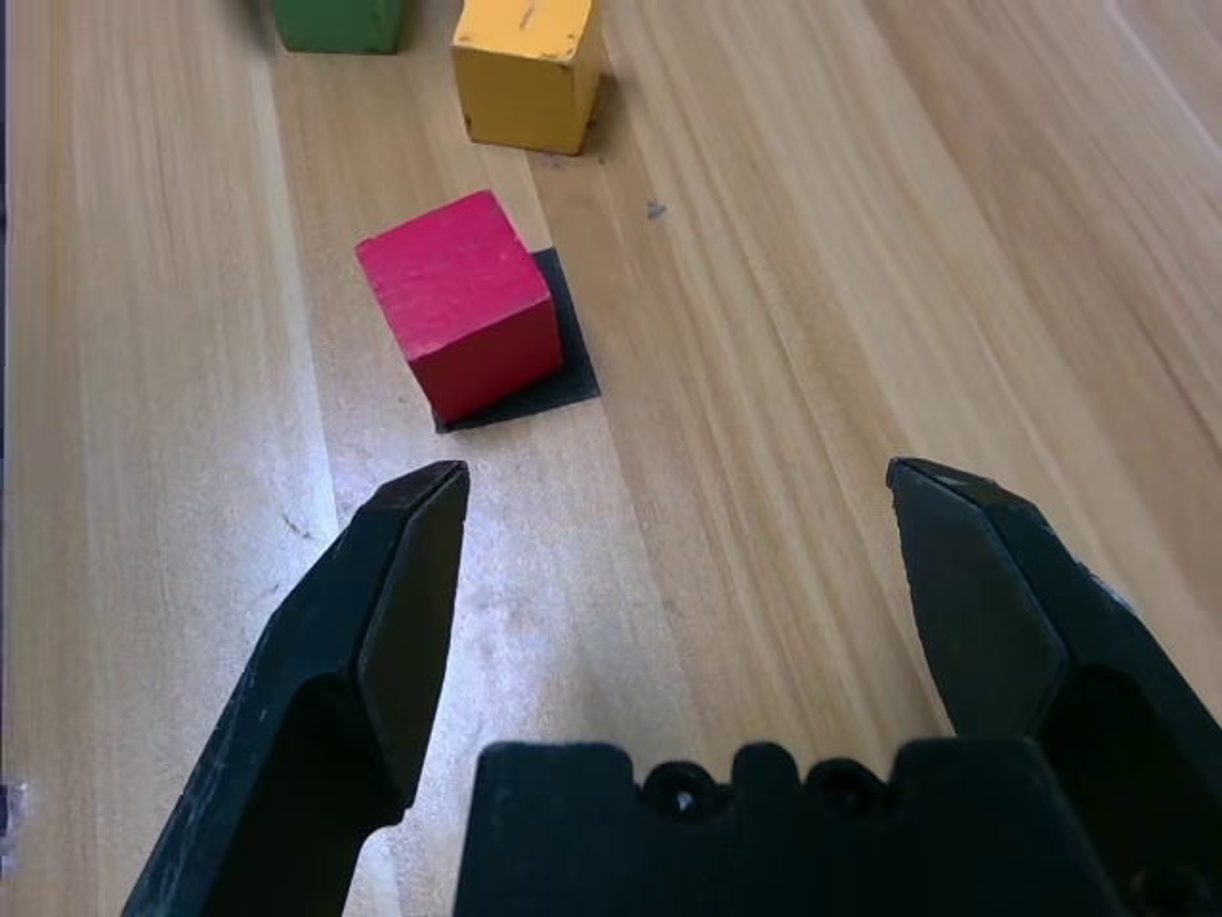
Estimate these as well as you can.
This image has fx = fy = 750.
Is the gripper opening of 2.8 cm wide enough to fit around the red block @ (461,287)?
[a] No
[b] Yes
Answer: [a]
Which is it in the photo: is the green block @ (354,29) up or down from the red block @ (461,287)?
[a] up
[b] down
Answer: [a]
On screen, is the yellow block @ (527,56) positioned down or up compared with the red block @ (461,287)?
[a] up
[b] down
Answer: [a]
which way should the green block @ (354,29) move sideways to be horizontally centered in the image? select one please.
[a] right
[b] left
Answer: [a]
